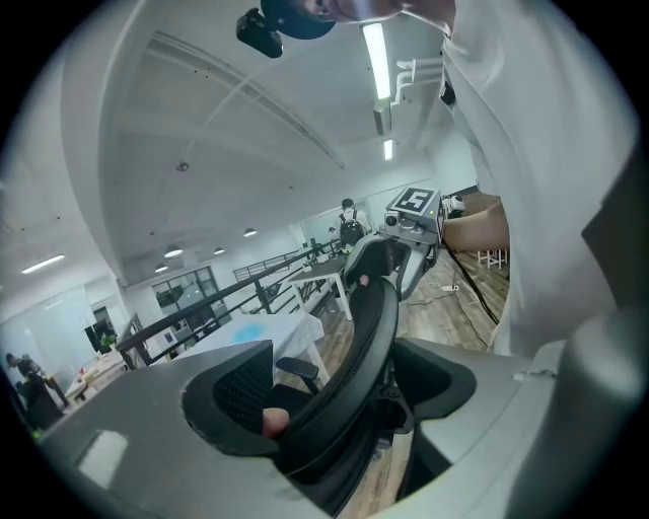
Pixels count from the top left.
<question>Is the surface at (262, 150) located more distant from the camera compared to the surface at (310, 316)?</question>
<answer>yep</answer>
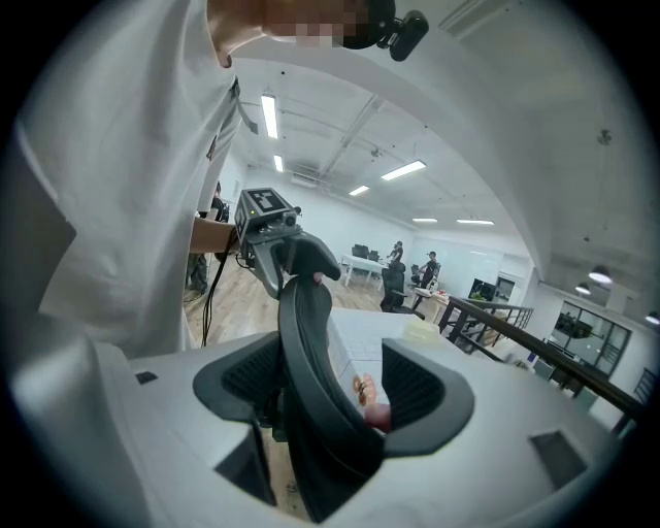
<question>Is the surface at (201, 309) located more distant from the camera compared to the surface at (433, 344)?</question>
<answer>yep</answer>
